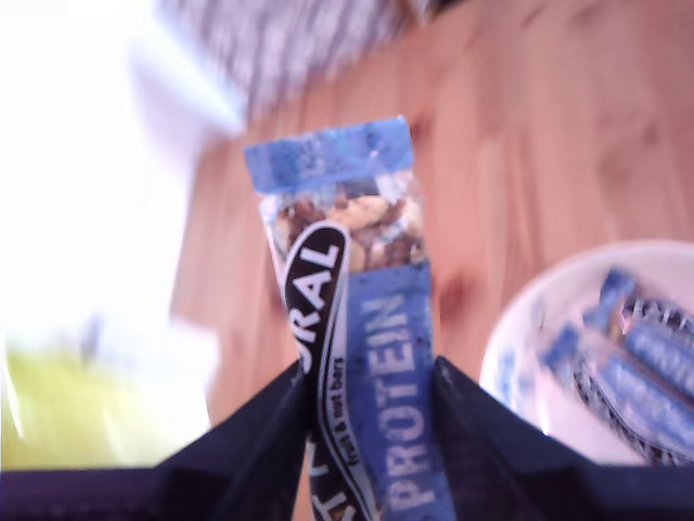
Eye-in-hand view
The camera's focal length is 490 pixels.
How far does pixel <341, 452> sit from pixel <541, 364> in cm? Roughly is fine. 28
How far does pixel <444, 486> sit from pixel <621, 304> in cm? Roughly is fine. 27
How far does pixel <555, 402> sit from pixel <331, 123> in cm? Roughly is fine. 49
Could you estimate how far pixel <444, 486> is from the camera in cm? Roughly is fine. 11
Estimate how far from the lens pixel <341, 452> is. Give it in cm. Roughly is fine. 11
